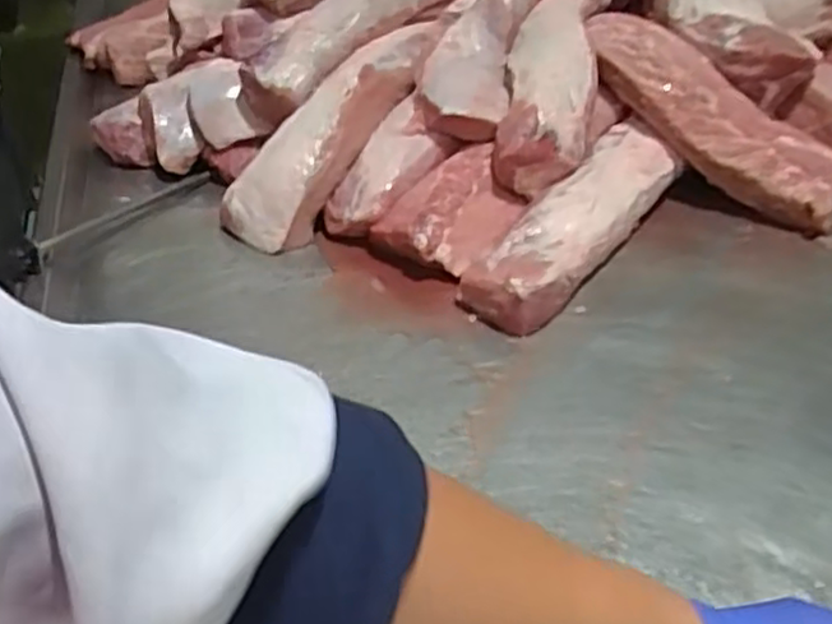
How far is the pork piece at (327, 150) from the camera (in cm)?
100.4
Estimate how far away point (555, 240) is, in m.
0.87
